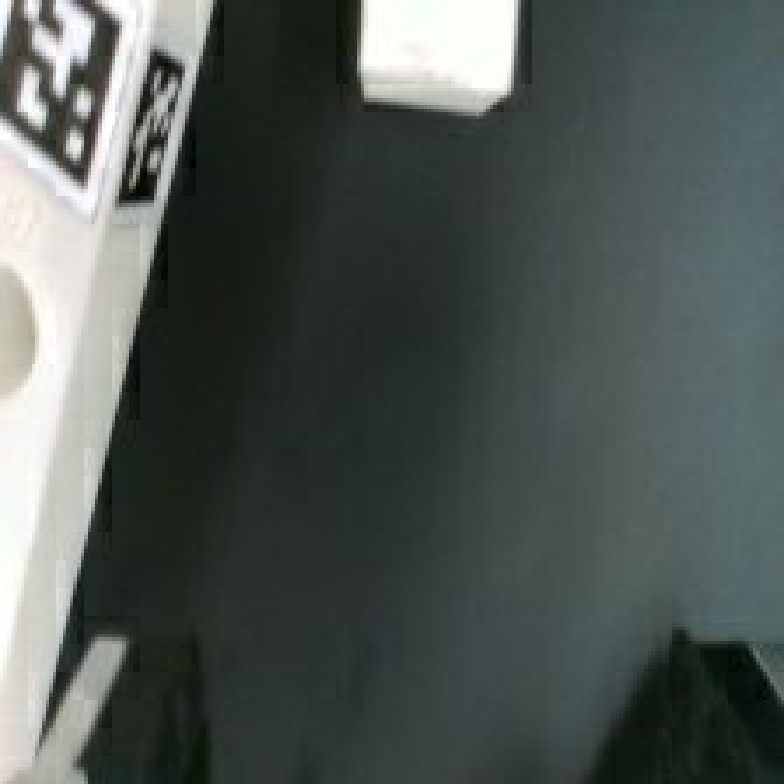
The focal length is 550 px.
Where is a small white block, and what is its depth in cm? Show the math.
Position in the image: (439, 47)
Endpoints: (358, 57), (516, 57)
Size in pixels = 516 - 358 = 158 px
Actual size ≈ 3.2 cm
Distance = focal length × actual size / size in pixels = 550 × 3.2 / 158 = 11.1 cm
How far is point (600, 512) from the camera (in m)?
0.15
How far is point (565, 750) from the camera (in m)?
0.16
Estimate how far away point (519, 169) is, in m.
0.14
